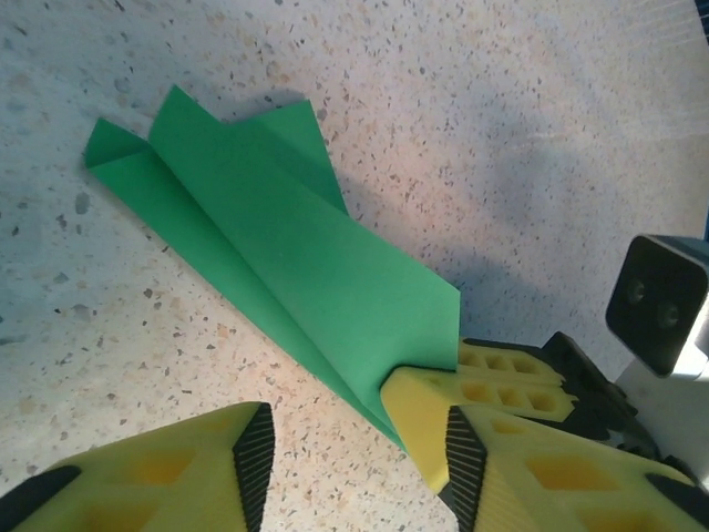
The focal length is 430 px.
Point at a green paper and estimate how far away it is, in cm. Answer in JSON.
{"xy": [378, 313], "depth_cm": 14.2}
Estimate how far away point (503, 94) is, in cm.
23.8
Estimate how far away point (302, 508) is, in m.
0.167
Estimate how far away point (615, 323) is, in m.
0.168
